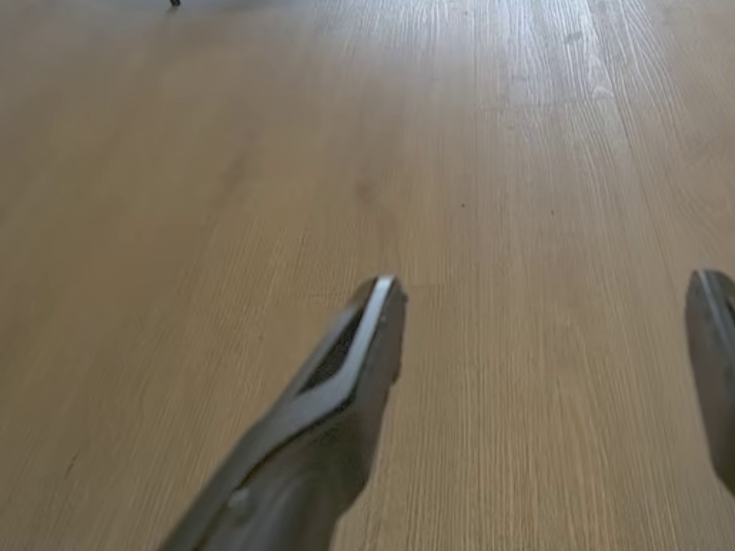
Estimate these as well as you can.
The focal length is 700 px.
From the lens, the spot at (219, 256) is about seventy-eight centimetres away.
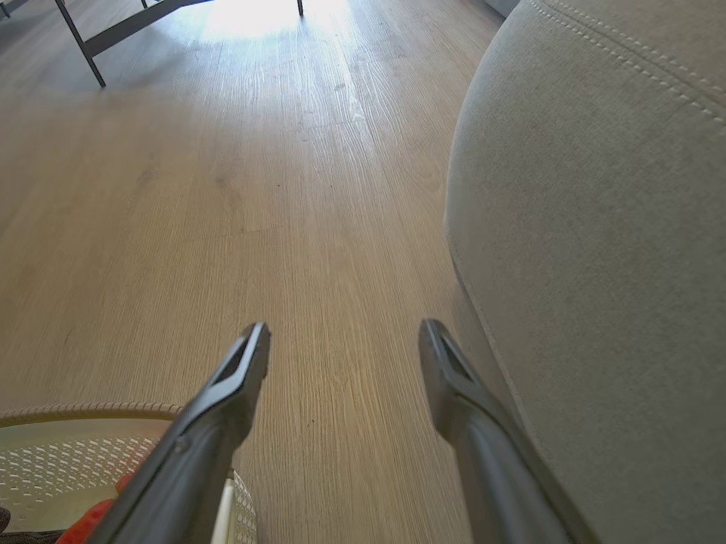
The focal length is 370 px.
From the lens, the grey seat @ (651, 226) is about fifteen centimetres away.
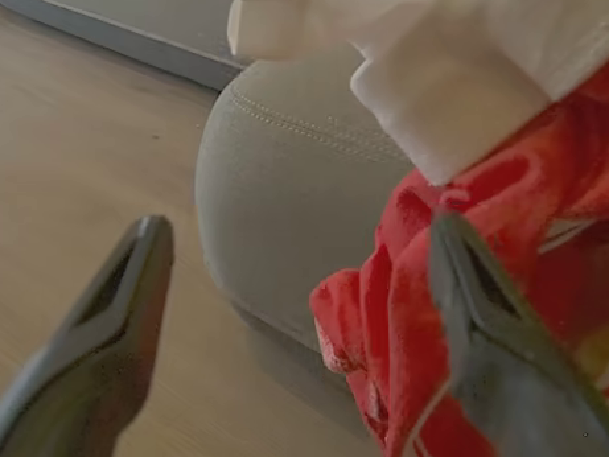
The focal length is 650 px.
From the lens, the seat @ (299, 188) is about fifty-four centimetres away.
